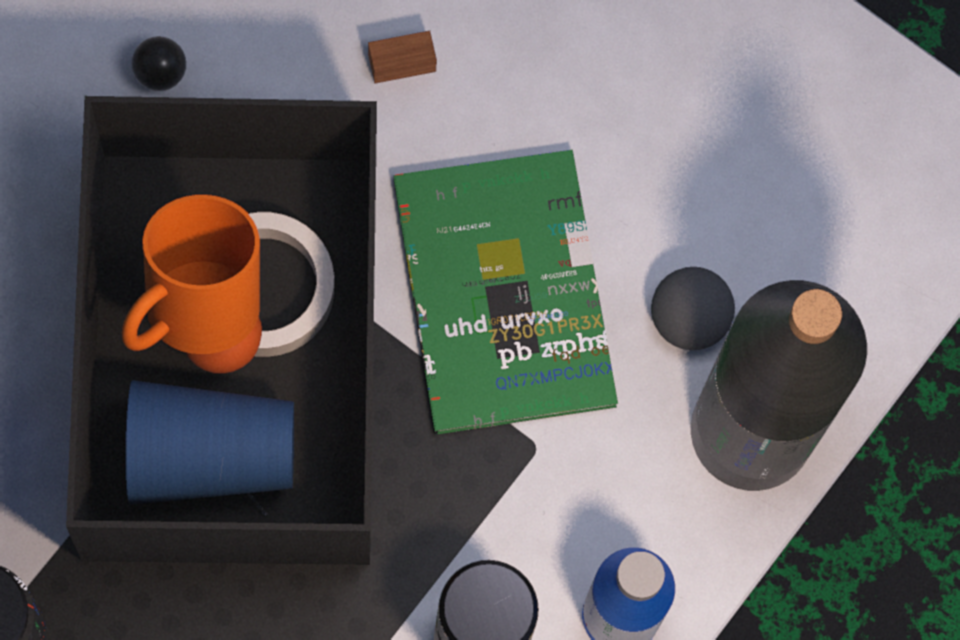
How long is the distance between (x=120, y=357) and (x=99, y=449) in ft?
0.223

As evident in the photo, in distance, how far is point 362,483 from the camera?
6.891 ft

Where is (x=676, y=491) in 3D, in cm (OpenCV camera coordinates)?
(13.9, 12.1, 211.1)

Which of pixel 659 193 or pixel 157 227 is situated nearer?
pixel 157 227

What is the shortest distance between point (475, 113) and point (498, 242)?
0.104 meters

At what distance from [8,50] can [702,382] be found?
1.832 ft

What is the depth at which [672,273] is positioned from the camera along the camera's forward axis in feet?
6.922

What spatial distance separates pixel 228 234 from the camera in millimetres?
2032

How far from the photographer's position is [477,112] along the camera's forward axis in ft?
7.154

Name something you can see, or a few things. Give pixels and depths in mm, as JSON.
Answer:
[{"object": "bottle", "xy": [628, 596], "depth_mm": 1942}]

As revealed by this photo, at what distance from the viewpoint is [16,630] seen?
196.0cm

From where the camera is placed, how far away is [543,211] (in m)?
2.149

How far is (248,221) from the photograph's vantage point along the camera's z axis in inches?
78.64

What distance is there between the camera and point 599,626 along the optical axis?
2020 millimetres

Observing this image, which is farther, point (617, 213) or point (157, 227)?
point (617, 213)

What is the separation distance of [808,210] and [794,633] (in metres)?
0.778

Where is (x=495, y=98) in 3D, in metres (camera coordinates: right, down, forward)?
(0.011, -0.162, 2.184)
